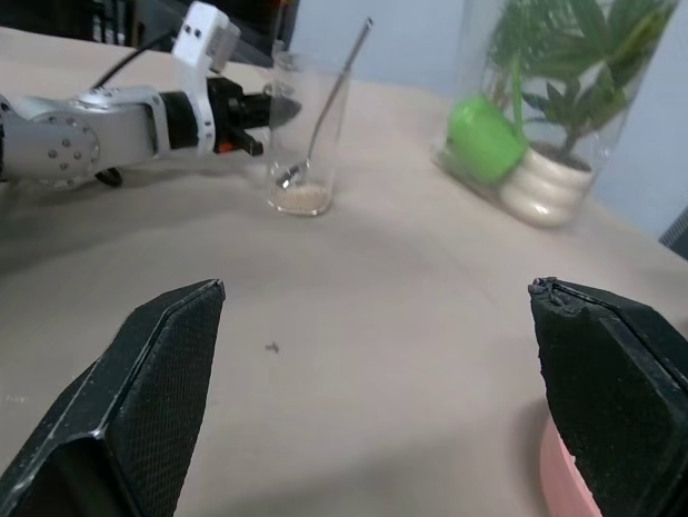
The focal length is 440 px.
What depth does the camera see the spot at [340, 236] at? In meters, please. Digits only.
0.384

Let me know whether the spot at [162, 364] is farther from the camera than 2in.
Yes

